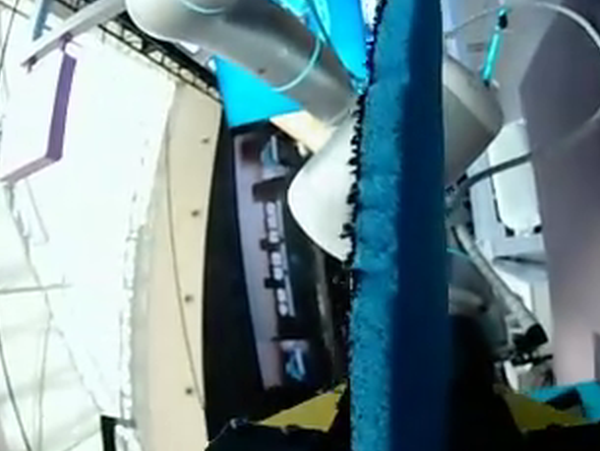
> Is point (323, 288) less than 11 ft from the camera?
A) Yes B) No
B) No
> Seen from the camera, which is farther off, point (120, 22) or point (248, 286)?
A) point (120, 22) B) point (248, 286)
B) point (248, 286)
> Identify whichever of point (87, 300) and point (325, 355) lies farther from the camera.
A) point (87, 300) B) point (325, 355)
B) point (325, 355)
> camera to point (119, 353) distance pls
A) 8.4 ft B) 18.3 ft C) 3.9 ft
B) 18.3 ft
